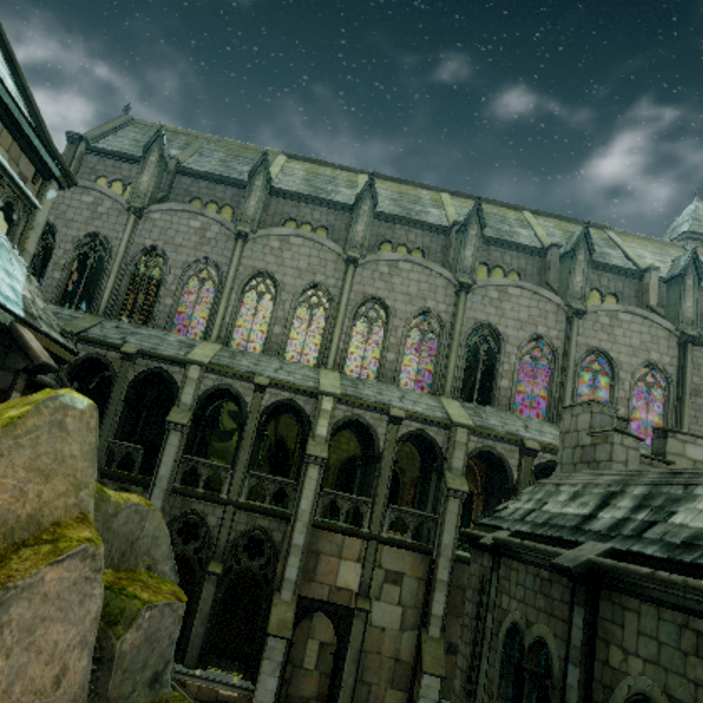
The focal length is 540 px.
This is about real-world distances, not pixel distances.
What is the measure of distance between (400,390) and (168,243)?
14.4 metres

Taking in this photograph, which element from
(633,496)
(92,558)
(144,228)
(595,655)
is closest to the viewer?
(92,558)

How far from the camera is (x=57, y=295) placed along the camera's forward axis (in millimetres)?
26000

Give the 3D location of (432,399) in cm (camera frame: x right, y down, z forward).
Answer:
(379, 233, 2682)

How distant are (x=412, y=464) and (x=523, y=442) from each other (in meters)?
19.3

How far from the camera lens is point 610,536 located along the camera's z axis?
9.68 metres

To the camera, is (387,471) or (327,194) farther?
(327,194)

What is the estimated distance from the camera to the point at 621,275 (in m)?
35.0

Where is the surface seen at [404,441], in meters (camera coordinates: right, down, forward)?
(2.42, 4.40, 26.83)

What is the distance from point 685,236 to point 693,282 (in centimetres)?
2033

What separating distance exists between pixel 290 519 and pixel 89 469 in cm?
1668

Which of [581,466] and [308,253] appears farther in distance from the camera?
[308,253]

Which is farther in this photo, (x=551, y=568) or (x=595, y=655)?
(x=551, y=568)

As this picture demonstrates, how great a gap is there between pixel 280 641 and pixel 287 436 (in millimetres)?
22384

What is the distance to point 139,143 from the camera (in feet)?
113

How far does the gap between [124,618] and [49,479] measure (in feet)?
6.22

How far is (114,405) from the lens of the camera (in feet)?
72.7

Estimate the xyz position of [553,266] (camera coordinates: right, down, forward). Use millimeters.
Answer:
(11753, -5038, 33614)

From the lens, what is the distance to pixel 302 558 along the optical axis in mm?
21665

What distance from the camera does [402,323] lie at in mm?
28505

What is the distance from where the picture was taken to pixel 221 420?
3922 cm

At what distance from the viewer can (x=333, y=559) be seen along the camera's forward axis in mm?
22201

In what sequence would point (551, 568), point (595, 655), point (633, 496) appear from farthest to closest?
point (633, 496)
point (551, 568)
point (595, 655)
